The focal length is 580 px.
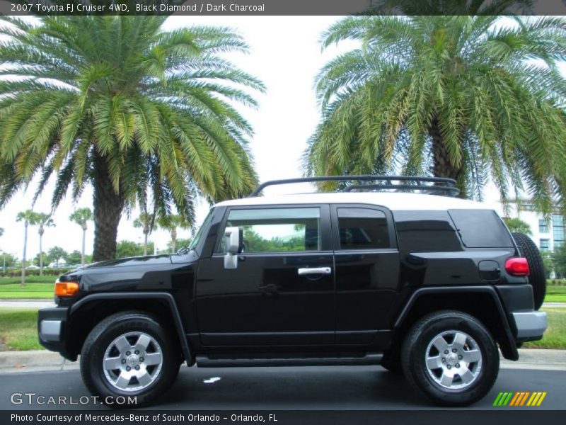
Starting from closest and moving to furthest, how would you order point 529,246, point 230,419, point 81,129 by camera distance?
point 230,419 → point 529,246 → point 81,129

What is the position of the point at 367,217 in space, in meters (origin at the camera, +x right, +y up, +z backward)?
(0.86, -0.05, -5.88)

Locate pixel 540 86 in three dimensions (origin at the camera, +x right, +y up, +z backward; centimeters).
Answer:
(507, 249, -1138)

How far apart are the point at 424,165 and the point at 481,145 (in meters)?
1.33

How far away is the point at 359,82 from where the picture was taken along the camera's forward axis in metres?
12.8

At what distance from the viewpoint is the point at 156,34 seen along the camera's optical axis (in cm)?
1300

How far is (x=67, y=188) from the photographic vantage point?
1291 cm

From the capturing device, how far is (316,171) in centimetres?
1258

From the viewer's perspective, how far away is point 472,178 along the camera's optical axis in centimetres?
1251

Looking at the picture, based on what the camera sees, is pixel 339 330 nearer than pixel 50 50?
Yes

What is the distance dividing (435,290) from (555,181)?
7.04 m

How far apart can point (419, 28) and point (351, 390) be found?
810 cm

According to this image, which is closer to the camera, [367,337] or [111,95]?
[367,337]

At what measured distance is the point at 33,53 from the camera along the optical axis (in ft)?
39.8

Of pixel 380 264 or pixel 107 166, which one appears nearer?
pixel 380 264

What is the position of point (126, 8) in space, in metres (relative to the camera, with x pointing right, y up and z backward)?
(-3.26, 4.23, -12.03)

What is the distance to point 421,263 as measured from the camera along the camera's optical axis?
5680 mm

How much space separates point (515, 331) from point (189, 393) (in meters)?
3.44

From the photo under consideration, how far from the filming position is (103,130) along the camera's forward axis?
429 inches

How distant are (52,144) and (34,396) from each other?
7.04 m

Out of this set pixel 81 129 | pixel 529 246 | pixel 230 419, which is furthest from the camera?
pixel 81 129

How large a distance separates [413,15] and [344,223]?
7780 millimetres

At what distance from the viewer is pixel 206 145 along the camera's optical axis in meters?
12.1
